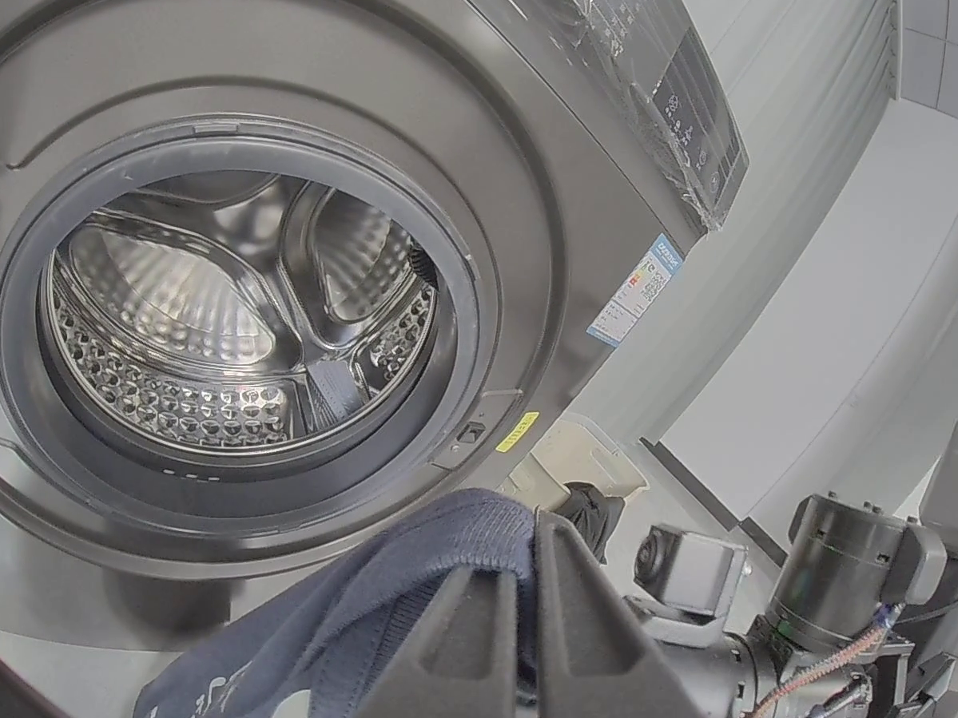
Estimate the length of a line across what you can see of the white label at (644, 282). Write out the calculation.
Real size ≈ 11.0 cm
Endpoints: (601, 340), (672, 247)
Size in the image = √((672 − 601)² + (340 − 247)²) = 117 px
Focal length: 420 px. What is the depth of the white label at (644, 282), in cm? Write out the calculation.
Distance = focal length × real size ÷ size in the image = 420 × 11.0 ÷ 117 = 39.5 cm
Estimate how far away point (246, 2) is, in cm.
13.2
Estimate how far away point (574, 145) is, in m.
0.251
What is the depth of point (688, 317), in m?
1.694
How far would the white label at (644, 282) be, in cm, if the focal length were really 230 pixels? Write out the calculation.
Distance = focal length × real size ÷ size in the image = 230 × 11.0 ÷ 117 = 21.6 cm
